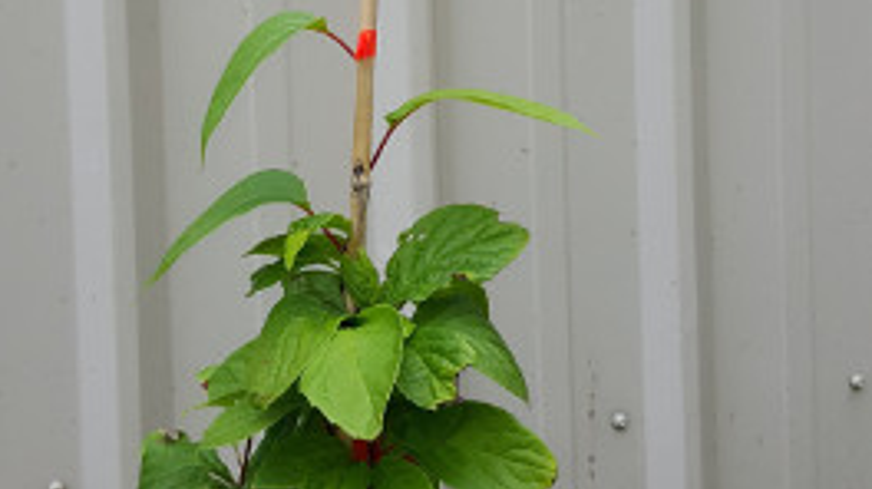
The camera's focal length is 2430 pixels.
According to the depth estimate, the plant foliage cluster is 1.20 m from the camera.
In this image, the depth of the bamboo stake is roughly 1.32 m.
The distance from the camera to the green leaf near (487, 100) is 1.27 m.
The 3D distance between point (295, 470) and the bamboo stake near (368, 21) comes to 0.25 m.
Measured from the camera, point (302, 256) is 1.32 m away.
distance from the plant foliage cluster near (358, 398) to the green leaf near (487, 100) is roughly 0.17 m
